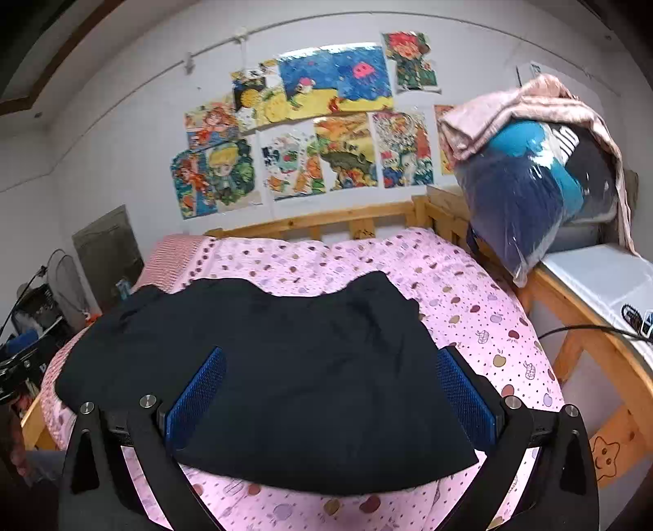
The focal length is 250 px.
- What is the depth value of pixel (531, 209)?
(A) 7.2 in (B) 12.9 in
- B
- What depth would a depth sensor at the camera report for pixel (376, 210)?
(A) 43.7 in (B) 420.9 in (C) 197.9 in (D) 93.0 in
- A
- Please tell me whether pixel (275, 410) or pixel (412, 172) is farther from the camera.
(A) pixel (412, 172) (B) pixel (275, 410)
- A
